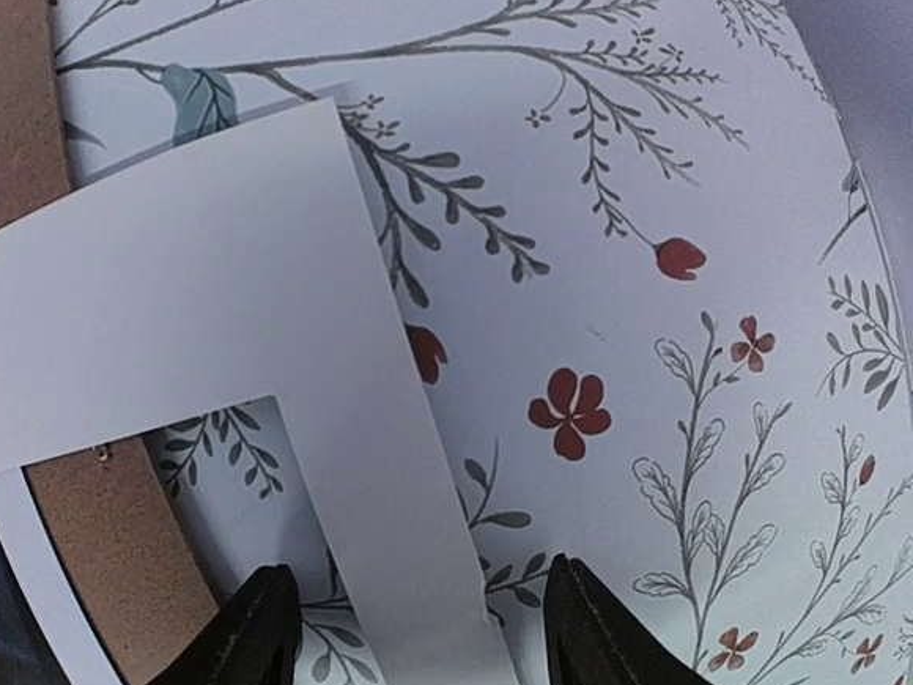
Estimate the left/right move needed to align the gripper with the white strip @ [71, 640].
It's 7.8 cm to the left.
